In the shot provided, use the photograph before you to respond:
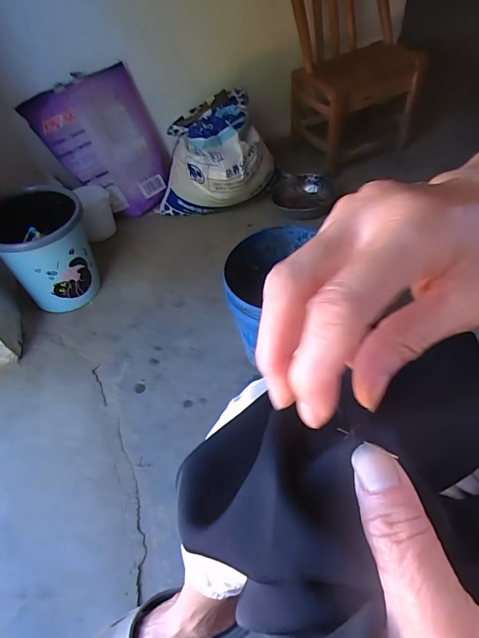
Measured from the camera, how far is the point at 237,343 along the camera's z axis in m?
0.980

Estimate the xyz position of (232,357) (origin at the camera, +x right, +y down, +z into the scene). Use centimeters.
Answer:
(-1.7, 9.5, 95.4)

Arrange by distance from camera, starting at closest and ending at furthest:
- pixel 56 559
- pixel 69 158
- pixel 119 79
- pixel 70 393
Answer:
pixel 56 559 < pixel 70 393 < pixel 119 79 < pixel 69 158

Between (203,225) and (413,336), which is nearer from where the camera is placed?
(413,336)

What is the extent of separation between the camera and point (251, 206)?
129.1cm

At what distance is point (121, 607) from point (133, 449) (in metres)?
0.276

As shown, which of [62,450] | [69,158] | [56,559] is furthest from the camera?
[69,158]

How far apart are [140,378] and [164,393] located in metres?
0.083

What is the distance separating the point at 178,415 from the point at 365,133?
119.2cm

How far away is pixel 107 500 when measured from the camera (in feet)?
2.493

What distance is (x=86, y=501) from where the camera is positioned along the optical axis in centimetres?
75.9

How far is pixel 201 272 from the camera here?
1189 millimetres

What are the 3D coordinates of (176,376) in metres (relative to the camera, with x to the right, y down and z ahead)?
(-0.155, 0.141, 0.939)

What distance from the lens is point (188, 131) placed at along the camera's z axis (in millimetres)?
1140

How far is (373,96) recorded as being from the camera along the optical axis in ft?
4.183

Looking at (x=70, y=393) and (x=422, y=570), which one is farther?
(x=70, y=393)

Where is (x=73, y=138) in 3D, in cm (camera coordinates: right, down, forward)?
(-51.7, -56.0, 119.2)

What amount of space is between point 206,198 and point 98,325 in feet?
1.733

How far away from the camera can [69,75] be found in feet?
3.510

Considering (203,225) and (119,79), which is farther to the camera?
(203,225)

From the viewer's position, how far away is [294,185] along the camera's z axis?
4.423 feet

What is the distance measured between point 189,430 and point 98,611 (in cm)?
34.4

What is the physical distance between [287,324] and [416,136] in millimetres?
1712
